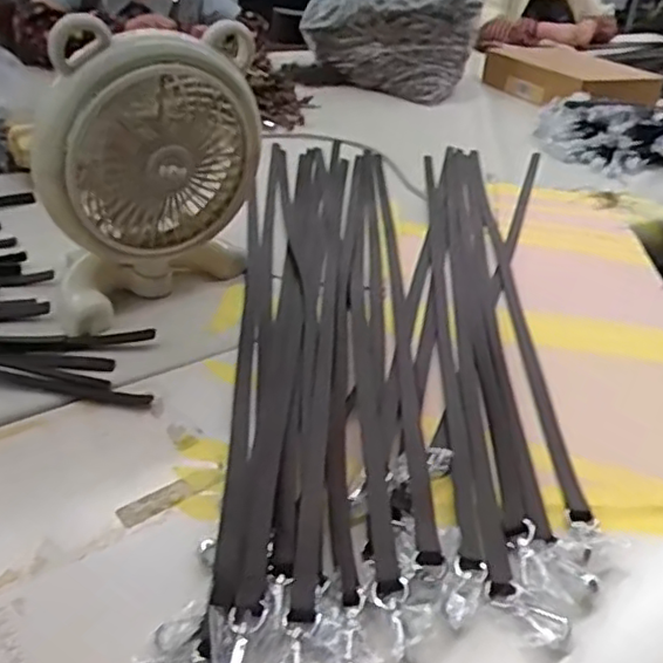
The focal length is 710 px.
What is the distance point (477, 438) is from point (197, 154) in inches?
15.68

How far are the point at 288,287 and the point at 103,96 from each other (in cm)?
27.4

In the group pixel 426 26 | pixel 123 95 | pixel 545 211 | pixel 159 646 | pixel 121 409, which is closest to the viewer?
pixel 159 646

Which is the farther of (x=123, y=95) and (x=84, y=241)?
(x=84, y=241)

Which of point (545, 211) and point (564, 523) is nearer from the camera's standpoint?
point (564, 523)

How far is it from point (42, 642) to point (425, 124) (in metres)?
1.325

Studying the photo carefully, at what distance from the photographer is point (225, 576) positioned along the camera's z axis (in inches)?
17.11

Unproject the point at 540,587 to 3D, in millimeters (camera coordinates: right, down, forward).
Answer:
(137, 167, 461)

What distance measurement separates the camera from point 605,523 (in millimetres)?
520

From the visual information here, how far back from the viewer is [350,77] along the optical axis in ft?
5.771

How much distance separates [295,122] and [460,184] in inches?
17.33

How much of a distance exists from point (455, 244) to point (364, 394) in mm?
382

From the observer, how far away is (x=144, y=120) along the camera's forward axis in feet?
2.277

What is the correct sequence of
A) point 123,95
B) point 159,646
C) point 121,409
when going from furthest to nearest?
1. point 123,95
2. point 121,409
3. point 159,646

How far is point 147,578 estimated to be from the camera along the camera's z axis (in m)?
0.447

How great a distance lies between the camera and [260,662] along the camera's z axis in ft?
1.311

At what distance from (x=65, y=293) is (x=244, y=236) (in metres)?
0.291

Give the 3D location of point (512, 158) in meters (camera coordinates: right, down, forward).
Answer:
(0.332, -0.317, 1.304)

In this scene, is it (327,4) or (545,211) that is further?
(327,4)

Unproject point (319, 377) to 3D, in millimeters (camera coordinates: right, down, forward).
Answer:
(-11, 42, 647)

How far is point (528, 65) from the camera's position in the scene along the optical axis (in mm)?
1795

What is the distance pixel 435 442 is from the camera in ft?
1.886

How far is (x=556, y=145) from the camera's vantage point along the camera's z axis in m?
1.343
